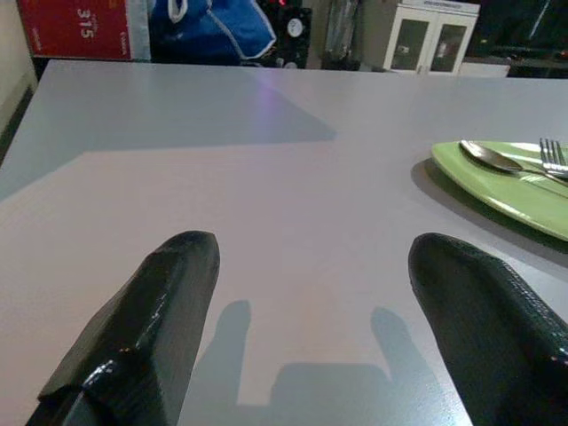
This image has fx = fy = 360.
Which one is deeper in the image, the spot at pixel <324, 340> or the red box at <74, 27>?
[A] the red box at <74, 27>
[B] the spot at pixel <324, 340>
[A]
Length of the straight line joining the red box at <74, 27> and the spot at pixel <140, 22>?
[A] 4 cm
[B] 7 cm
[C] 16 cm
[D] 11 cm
[D]
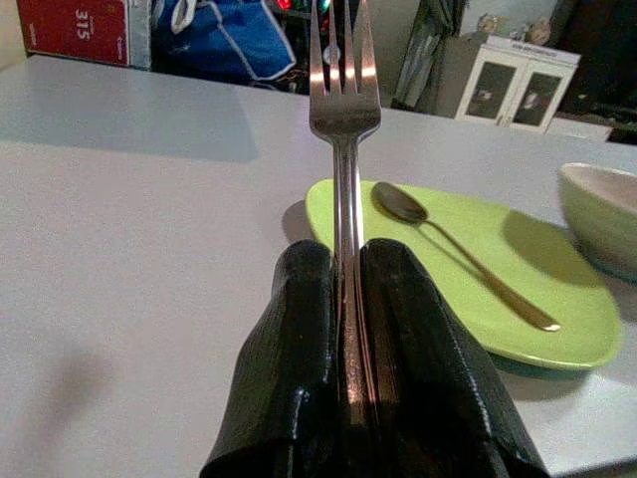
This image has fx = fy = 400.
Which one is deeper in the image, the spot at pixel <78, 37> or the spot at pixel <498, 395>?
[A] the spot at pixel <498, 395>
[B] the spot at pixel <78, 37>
[B]
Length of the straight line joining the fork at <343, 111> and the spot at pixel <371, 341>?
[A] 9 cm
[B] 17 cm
[A]
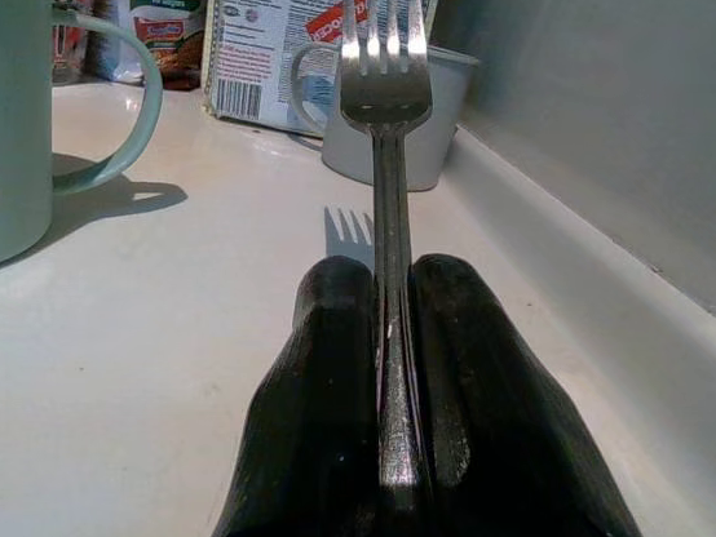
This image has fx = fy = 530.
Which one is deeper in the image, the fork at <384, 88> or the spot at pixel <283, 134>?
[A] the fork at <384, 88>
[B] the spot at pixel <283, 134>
[B]
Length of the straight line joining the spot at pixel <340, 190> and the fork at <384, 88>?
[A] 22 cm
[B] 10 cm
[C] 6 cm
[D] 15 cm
[D]
